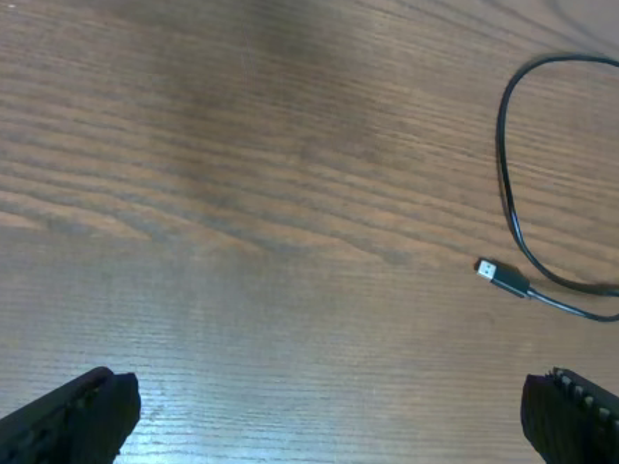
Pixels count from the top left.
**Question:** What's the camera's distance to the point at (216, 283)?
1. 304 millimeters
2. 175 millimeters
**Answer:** 1. 304 millimeters

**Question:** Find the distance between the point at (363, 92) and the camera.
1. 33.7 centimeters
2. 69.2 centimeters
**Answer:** 1. 33.7 centimeters

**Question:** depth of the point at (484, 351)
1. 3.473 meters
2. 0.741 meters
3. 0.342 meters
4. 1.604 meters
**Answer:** 3. 0.342 meters

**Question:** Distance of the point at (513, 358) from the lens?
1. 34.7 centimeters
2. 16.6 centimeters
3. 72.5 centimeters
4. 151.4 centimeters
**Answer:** 1. 34.7 centimeters

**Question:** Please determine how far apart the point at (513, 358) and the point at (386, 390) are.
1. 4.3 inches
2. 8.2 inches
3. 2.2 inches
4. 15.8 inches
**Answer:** 1. 4.3 inches

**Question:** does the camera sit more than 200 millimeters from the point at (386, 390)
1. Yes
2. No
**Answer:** 1. Yes

